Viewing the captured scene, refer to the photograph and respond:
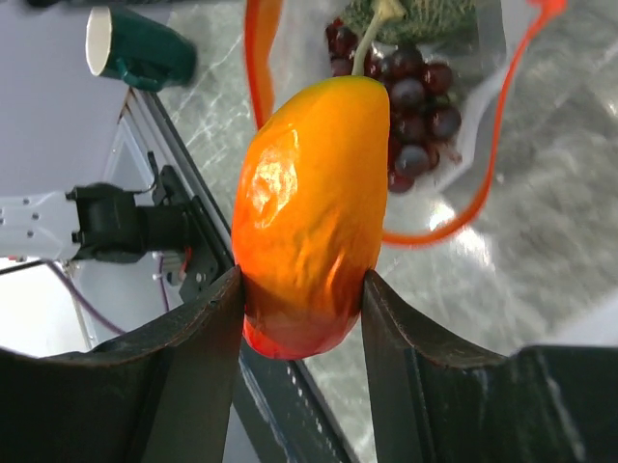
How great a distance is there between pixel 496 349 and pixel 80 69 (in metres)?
0.676

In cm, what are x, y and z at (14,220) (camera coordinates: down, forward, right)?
(-0.9, 36.2, -29.2)

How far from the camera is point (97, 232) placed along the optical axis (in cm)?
40.6

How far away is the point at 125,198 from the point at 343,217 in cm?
39.3

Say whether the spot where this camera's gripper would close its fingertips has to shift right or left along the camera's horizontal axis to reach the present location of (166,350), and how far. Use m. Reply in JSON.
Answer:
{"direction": "left", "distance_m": 0.023}

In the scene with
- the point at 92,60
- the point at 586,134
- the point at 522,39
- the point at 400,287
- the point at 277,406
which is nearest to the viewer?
the point at 586,134

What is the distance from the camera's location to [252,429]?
1.462 ft

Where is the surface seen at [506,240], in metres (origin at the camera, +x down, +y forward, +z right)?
(0.007, 0.252, 0.127)

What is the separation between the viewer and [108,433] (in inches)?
2.18

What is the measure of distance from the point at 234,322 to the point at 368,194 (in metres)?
0.059

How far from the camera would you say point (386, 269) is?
31.6 centimetres

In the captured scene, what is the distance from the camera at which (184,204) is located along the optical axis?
51.8 centimetres

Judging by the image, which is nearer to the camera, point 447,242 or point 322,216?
point 322,216

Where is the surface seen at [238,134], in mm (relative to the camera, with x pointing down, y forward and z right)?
(-113, 450, -93)

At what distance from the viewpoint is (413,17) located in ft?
0.715

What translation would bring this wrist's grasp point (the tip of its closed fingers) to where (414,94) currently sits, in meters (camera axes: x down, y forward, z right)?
(-0.098, 0.074, 0.063)

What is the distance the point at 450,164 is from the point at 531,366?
262mm

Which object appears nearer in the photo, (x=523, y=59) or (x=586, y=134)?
(x=586, y=134)

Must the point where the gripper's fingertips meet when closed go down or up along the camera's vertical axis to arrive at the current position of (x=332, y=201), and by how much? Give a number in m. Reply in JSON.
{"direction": "up", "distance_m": 0.027}

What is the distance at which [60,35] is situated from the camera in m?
0.535

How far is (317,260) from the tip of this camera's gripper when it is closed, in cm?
3.0

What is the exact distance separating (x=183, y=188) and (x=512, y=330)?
1.447 ft

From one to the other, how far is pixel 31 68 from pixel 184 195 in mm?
300

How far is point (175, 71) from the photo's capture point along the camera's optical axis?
493mm

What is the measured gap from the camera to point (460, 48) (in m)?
0.268

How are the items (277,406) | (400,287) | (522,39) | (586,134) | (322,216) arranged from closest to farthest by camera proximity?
(322,216)
(586,134)
(522,39)
(400,287)
(277,406)

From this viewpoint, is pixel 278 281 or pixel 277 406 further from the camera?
pixel 277 406
